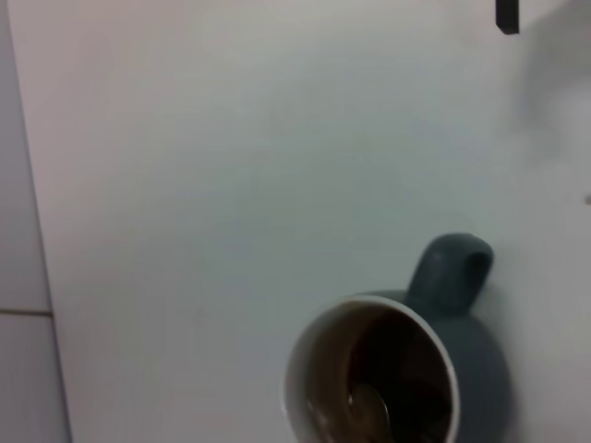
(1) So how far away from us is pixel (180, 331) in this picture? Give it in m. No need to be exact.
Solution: Around 0.39m.
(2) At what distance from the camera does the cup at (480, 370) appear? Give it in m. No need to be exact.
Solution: Around 0.24m.
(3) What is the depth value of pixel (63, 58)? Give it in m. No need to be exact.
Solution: Looks like 0.51m.
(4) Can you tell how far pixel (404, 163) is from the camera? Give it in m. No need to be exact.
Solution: 0.33m.
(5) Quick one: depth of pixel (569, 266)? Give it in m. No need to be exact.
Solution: Depth: 0.27m.
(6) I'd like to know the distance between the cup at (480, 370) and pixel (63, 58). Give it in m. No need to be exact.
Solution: roughly 0.45m
